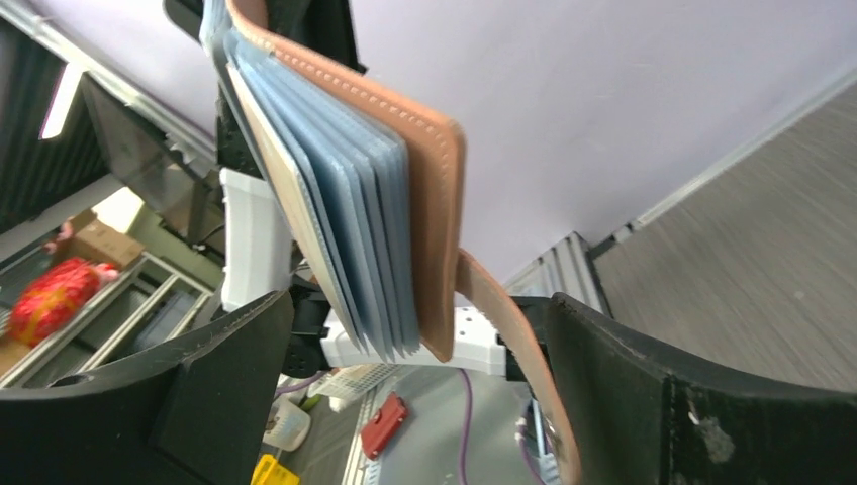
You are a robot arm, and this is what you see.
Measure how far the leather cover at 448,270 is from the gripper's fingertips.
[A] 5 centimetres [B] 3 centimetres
[A]
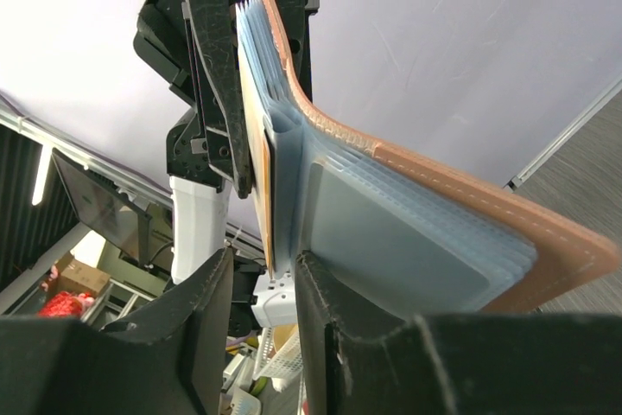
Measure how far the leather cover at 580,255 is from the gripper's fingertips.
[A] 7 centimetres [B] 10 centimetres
[B]
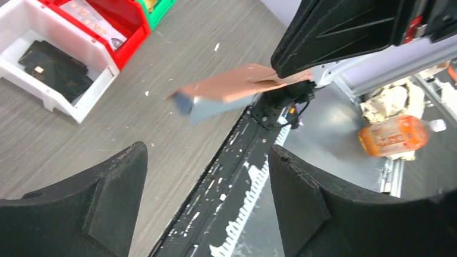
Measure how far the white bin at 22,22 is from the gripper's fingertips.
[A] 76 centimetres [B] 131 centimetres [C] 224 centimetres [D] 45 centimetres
[D]
